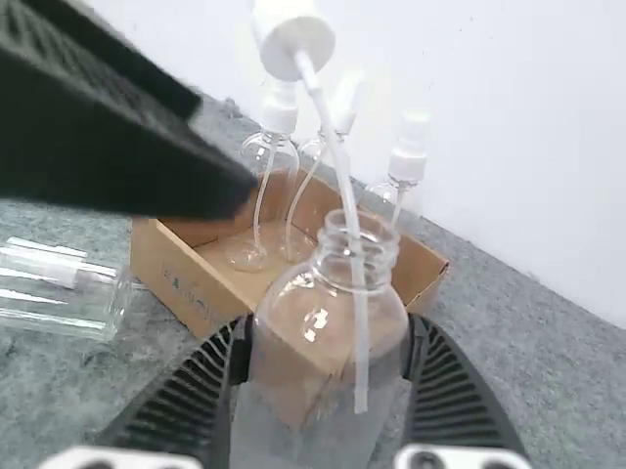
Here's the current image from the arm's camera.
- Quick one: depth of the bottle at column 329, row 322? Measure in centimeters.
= 11.3
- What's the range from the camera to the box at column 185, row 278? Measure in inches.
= 9.9
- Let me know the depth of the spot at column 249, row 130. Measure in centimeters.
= 54.6
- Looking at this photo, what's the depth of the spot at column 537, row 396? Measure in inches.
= 12.4
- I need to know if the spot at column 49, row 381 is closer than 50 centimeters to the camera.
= yes
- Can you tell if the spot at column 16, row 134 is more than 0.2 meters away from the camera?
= no
